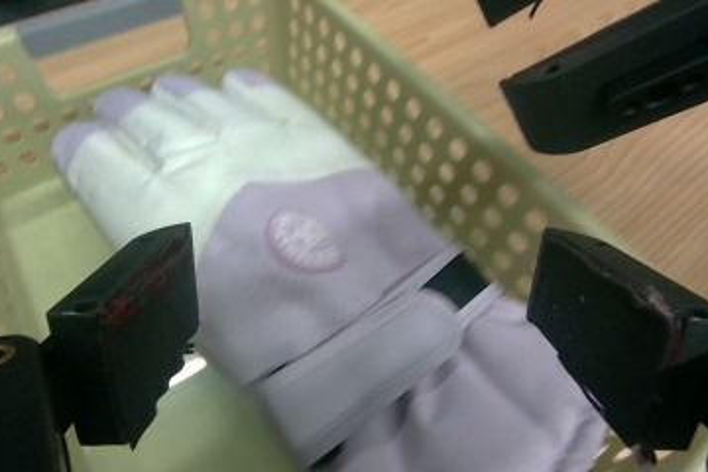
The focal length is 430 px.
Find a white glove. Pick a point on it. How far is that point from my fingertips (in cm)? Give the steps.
Where the fingertips would meet: at (361, 264), depth ≈ 11.4 cm
White glove: at (329, 333), depth ≈ 14.0 cm
Forward = object depth - fingertip depth = 14.0 - 11.4 = 2.6 cm
Right of the fingertips ≈ -0.8 cm
Down from the fingertips ≈ 2.4 cm
Straight-line distance = sqrt(forward^2 + right^2 + down^2) = sqrt(2.6^2 + (-0.8)^2 + 2.4^2) = 3.6 cm
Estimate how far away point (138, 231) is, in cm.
16.2
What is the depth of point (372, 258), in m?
0.16
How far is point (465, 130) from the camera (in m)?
0.18
